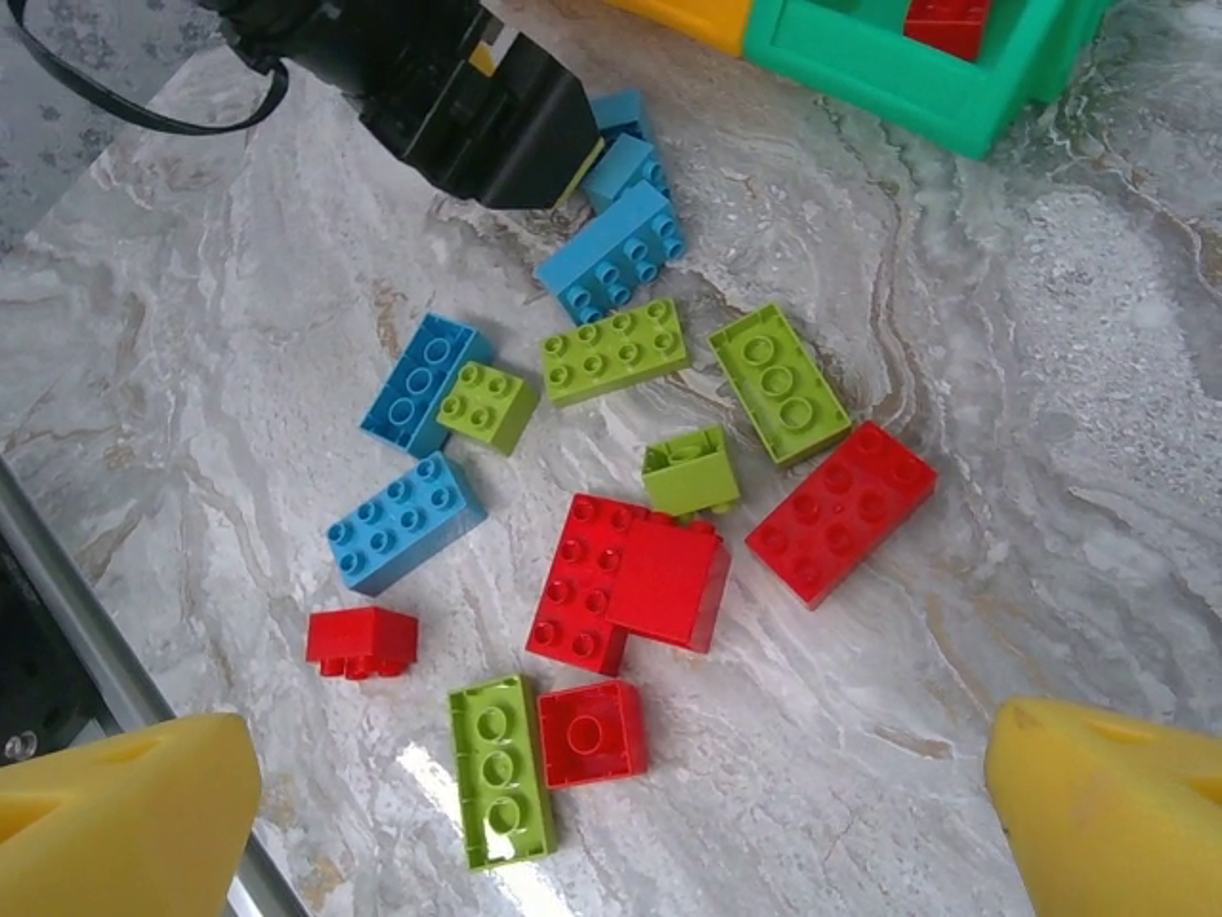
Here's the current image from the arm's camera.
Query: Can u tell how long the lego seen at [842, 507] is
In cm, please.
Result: ~6.4 centimetres.
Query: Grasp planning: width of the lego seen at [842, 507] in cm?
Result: ~3.3 centimetres.
